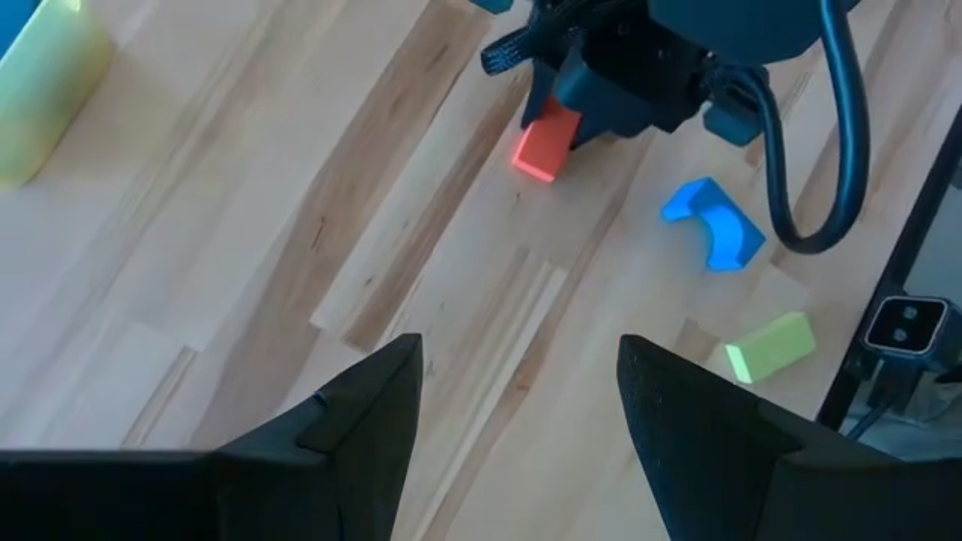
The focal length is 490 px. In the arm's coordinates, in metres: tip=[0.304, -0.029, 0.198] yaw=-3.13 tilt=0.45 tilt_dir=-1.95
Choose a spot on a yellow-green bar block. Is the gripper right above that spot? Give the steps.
Yellow-green bar block: pixel (54, 62)
Where the gripper would land: (443, 325)
Error right in the picture ≈ -0.201 m
Error up in the picture ≈ 0.136 m
Picture right, in the arm's axes = (cos(yaw), sin(yaw)) = (cos(-3.13), sin(-3.13)) = (-1.000, -0.012)
Picture up, in the arm's axes = (-sin(yaw), cos(yaw)) = (0.012, -1.000)
Move = error right × picture right + error up × picture up = -0.201 × (-1.000, -0.012) + 0.136 × (0.012, -1.000) = (0.203, -0.134) m
Target = tip + move = (0.304, -0.029) + (0.203, -0.134) = (0.507, -0.163) m
Length of the move = √(0.203² + (-0.134)²) = 0.243 m
Lined up (within 0.02 m)? 0.243 ≥ 0.02, so no
